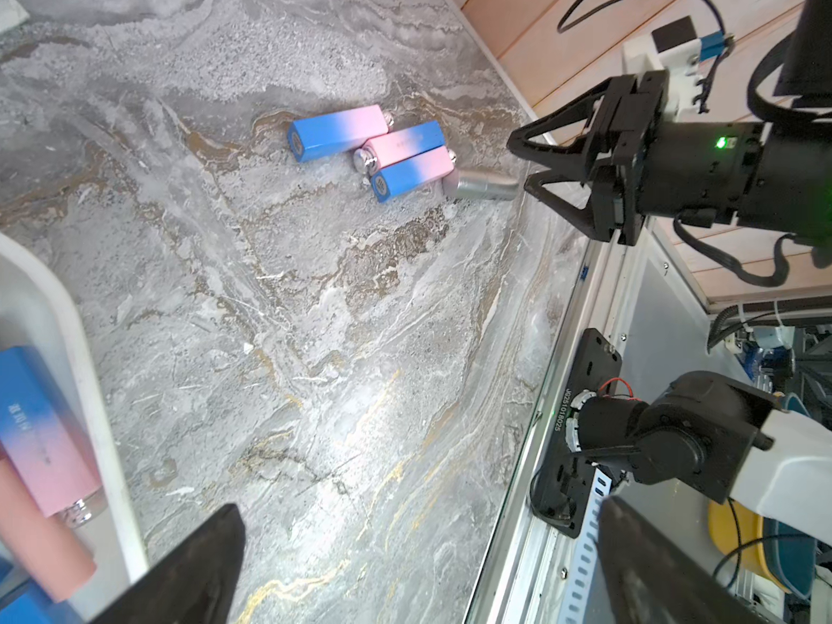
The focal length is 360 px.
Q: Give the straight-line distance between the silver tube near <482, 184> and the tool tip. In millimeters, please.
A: 289 millimeters
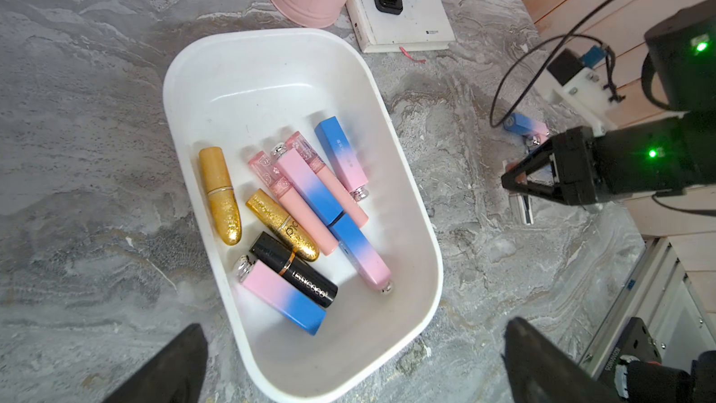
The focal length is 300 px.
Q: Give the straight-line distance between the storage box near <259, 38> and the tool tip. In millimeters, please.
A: 210 millimeters
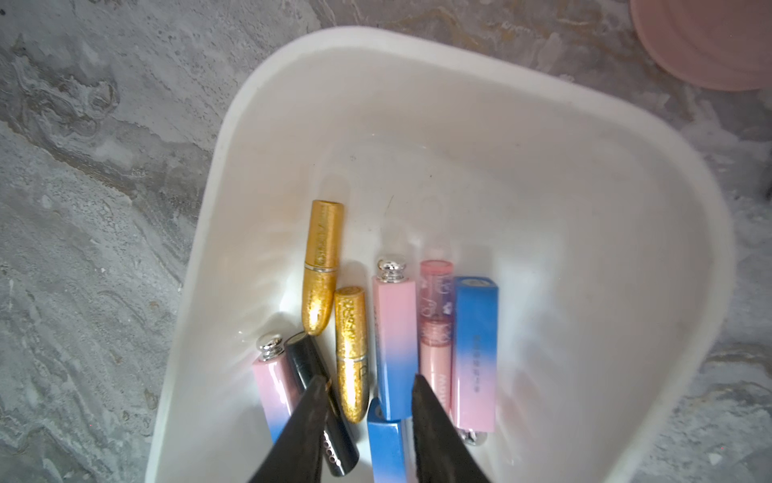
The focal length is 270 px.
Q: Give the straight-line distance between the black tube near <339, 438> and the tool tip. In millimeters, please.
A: 76 millimeters
